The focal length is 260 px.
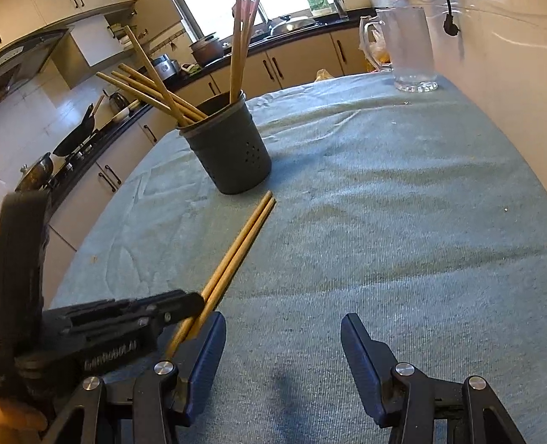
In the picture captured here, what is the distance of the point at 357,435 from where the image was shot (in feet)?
0.321

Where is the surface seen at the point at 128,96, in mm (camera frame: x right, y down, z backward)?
(-1103, -985, -1591)

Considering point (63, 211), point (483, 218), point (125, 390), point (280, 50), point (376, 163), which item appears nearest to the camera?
point (125, 390)

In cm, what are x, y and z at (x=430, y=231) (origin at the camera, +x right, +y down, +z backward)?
(11.8, 0.4, -17.0)

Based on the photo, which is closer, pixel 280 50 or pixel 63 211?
pixel 63 211

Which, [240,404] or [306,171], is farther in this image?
[306,171]

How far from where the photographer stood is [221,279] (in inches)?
8.17

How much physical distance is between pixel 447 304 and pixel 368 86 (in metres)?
0.410

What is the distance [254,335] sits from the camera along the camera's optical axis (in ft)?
0.546

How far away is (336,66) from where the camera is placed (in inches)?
47.20

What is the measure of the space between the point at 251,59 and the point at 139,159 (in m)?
0.828

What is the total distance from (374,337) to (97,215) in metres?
1.229

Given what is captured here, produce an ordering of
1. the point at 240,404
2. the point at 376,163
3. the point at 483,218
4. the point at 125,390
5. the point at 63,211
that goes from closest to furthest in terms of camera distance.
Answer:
the point at 125,390, the point at 240,404, the point at 483,218, the point at 376,163, the point at 63,211

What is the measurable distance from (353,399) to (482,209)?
17.5 cm

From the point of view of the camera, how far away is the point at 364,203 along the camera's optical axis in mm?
213

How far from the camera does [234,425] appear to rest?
12.4cm

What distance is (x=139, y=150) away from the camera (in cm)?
126.8

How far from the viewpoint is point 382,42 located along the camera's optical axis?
2.824 ft

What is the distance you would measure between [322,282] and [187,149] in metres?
0.417

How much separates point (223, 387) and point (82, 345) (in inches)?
3.86

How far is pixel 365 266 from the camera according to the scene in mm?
172

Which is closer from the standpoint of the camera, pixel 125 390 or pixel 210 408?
pixel 125 390

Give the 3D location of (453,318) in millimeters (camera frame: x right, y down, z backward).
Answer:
(109, 55, -121)
